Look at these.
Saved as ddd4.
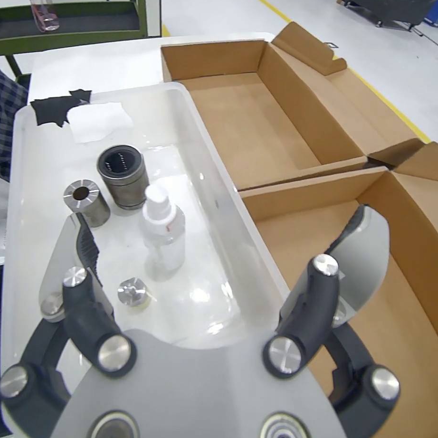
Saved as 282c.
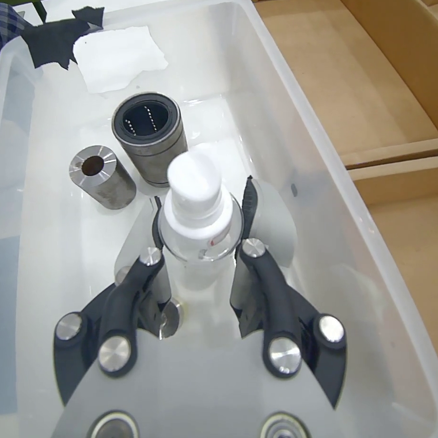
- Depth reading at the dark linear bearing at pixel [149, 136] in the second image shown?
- Its depth is about 156 millimeters.
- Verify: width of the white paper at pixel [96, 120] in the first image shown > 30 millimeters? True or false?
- true
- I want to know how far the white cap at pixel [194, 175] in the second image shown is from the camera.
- The depth is 76 millimeters.
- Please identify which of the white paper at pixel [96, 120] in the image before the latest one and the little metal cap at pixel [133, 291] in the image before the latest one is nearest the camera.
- That would be the little metal cap.
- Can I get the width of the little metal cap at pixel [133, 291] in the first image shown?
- 25 millimeters
